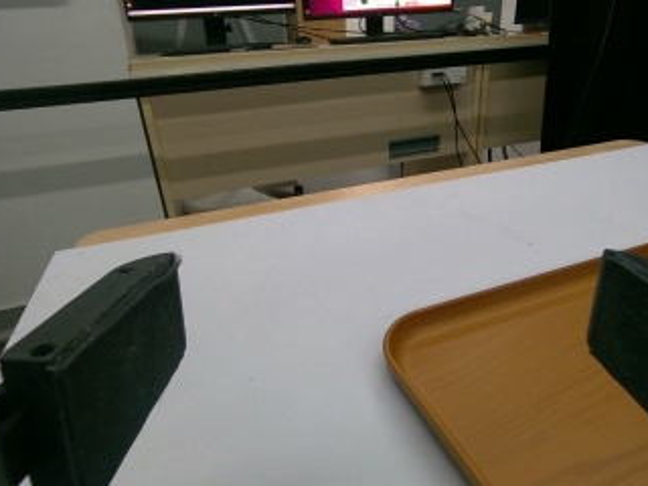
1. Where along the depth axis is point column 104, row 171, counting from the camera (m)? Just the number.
1.272
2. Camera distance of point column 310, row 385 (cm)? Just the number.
21.9
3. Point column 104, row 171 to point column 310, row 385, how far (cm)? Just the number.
125.3
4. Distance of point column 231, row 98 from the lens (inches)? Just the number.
52.4
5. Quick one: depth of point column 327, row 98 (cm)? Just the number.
142.2
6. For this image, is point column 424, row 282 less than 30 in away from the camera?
Yes
